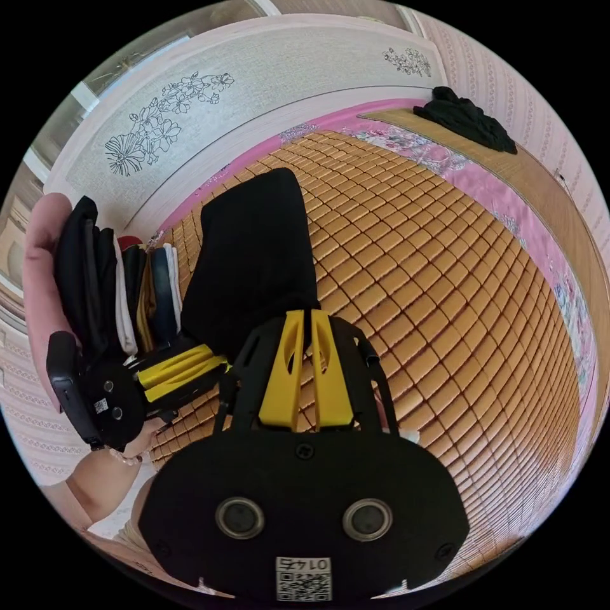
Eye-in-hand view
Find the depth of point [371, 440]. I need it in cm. Roughly 4.5 centimetres.
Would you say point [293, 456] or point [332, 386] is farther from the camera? My answer is point [332, 386].
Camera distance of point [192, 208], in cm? 41.1 centimetres, roughly.
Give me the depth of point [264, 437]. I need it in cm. Estimated at 4.7 centimetres.
